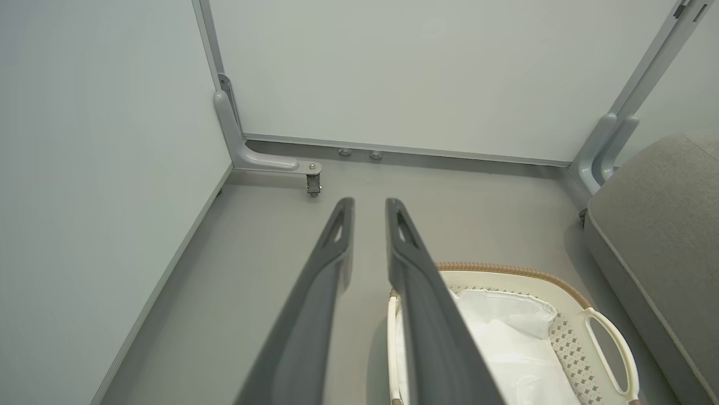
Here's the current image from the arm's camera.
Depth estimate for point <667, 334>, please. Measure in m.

About 0.420 meters.

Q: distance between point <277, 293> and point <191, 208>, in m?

About 0.221 meters.

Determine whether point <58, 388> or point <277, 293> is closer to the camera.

Point <58, 388>.

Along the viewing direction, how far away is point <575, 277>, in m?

About 0.607 meters.

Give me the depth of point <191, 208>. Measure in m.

About 0.519 meters.

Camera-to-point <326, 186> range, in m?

About 0.751 meters.

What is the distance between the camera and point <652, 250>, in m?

About 0.449 meters.

